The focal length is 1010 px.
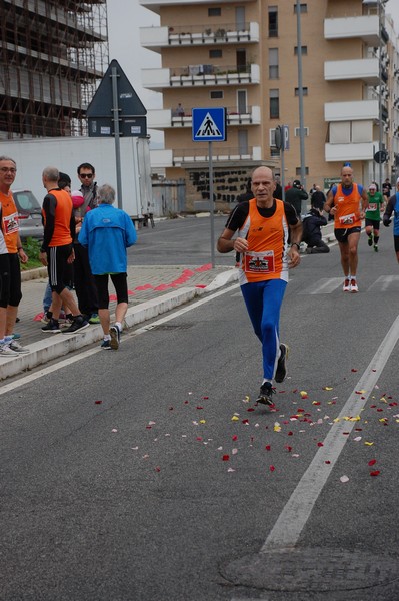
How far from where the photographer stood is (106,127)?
1401cm

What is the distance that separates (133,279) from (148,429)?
36.6ft

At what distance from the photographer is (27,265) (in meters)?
19.1

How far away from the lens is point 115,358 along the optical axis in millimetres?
10328

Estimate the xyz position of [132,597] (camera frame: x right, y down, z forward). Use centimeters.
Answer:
(-26, 117, 398)

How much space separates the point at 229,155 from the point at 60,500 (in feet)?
238

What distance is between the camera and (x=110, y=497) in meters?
5.39

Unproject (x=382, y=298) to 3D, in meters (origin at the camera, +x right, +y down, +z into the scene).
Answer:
(2.63, -0.02, 14.53)

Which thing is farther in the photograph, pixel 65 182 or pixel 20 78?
pixel 20 78

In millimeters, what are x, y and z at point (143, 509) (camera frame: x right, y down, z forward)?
(-285, 1060, 5148)

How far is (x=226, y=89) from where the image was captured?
7794 centimetres

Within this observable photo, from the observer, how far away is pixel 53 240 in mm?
11555

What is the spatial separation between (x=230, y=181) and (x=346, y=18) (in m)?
15.5

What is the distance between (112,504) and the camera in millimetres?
5254

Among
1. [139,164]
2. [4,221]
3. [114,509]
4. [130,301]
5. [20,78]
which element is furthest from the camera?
[20,78]

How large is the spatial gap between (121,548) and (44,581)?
0.46m

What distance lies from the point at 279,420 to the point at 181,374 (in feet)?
7.08

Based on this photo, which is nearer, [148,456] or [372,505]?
[372,505]

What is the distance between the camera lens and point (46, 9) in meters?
61.6

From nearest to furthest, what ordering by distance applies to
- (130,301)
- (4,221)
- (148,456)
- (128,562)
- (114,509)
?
(128,562) → (114,509) → (148,456) → (4,221) → (130,301)

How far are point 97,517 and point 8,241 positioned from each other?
5489 millimetres

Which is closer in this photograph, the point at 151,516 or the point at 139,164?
the point at 151,516

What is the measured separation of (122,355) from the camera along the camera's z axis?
1052 cm
